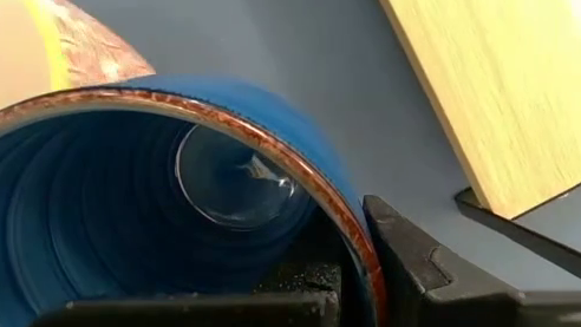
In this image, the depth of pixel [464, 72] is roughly 19.1cm.
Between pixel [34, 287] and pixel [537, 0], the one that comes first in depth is pixel [34, 287].
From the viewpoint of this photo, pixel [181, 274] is 13.4cm away.
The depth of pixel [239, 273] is 13.7cm.
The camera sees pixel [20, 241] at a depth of 10.5cm.
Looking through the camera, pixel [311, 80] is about 23.0cm away.
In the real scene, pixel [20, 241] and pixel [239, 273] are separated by 6.3cm, point to point.
